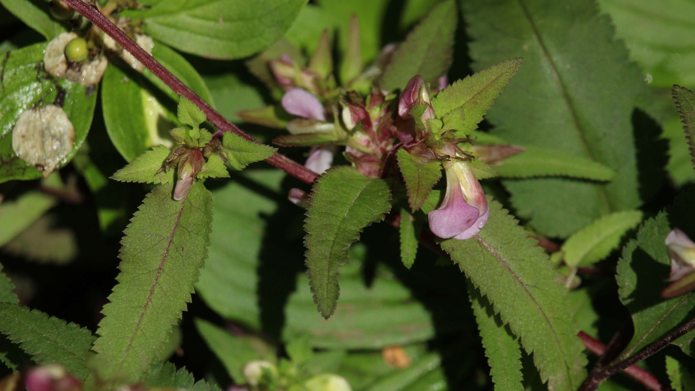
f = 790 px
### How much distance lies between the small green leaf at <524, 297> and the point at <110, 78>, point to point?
Approximately 0.091 metres.

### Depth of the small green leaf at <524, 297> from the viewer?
Around 0.136 metres.

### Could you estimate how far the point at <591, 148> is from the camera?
About 0.175 metres.

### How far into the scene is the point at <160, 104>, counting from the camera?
The camera is 0.158 metres from the point at <160, 104>.

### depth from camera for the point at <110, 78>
It's about 0.156 metres away.

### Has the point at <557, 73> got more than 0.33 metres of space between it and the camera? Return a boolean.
False

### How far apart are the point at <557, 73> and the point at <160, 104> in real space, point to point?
0.085 metres or so.

